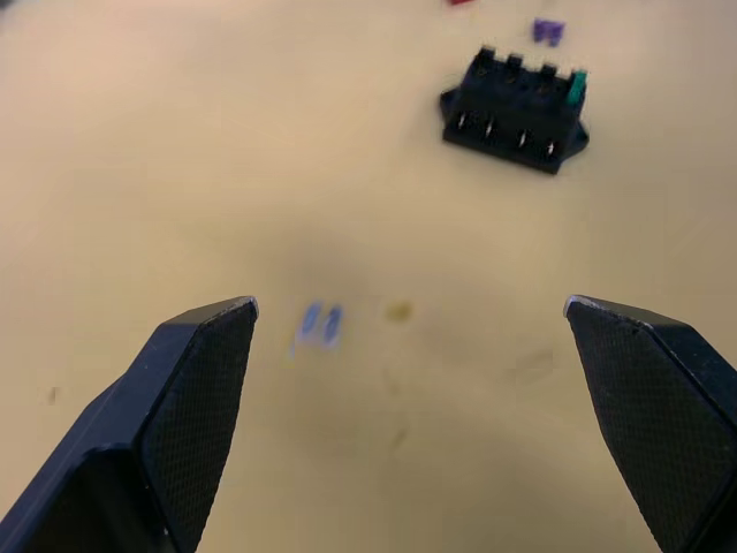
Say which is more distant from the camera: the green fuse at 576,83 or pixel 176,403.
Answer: green fuse at 576,83
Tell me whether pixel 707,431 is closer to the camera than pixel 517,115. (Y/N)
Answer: Y.
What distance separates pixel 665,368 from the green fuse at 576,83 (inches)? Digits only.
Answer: 7.6
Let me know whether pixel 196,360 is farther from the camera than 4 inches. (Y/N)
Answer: N.
